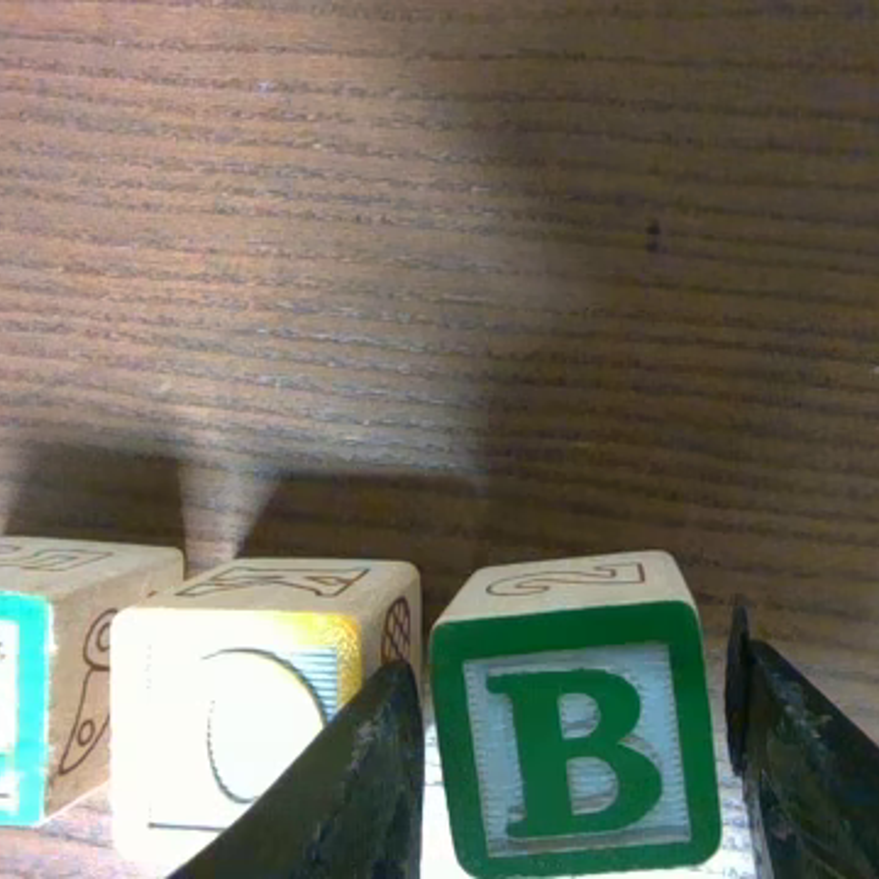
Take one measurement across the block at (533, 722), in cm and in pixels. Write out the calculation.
Physical size ≈ 2.9 cm
Edge pixels: (437, 733), (706, 703)
Apparent size = √((706 − 437)² + (733 − 703)²) = 271 px
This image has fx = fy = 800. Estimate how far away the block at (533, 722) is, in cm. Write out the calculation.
Distance from the camera = focal length × physical size / apparent size = 800 × 2.9 / 271 = 8.6 cm
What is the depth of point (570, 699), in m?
0.084
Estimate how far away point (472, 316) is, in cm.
11.6
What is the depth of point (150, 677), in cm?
8.8
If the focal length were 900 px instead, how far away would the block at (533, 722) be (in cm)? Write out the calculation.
Distance from the camera = focal length × physical size / apparent size = 900 × 2.9 / 271 = 9.6 cm
